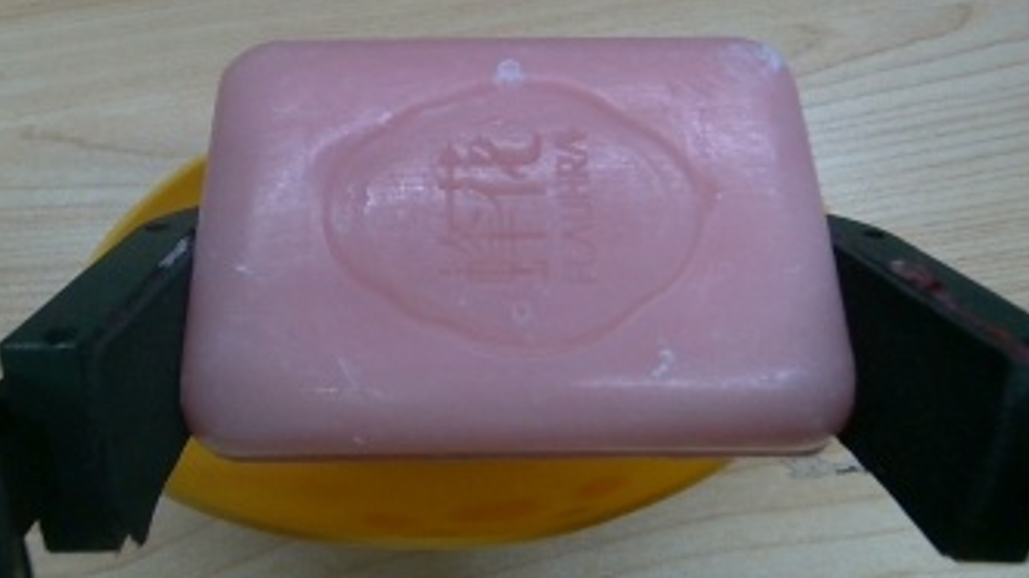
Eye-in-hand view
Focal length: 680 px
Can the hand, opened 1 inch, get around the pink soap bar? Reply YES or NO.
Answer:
NO
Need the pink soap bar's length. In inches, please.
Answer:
2.9 inches
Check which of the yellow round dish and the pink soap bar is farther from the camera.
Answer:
the yellow round dish
